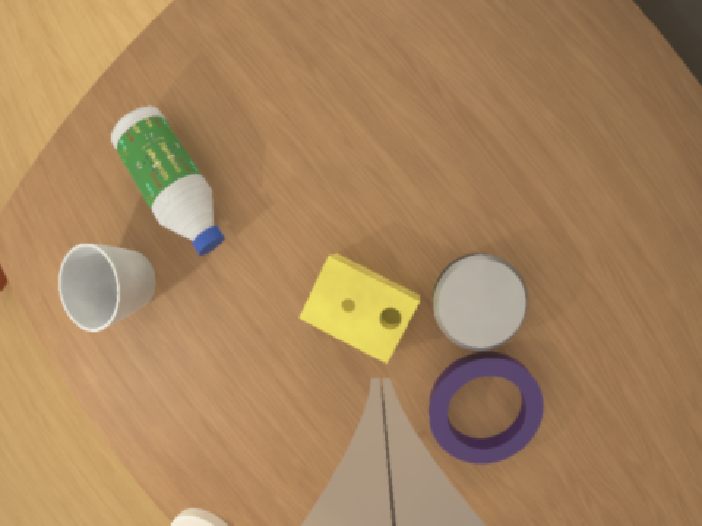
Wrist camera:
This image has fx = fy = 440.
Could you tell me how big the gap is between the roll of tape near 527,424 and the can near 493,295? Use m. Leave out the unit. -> 0.010
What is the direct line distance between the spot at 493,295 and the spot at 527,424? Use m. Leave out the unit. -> 0.133
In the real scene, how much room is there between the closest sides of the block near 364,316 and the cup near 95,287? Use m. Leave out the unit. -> 0.171
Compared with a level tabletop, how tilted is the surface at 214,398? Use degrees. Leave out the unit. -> 0
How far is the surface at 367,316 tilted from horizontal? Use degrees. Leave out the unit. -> 0
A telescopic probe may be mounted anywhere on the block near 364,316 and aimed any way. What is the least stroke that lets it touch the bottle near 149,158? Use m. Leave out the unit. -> 0.100
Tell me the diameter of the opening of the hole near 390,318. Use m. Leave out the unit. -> 0.019
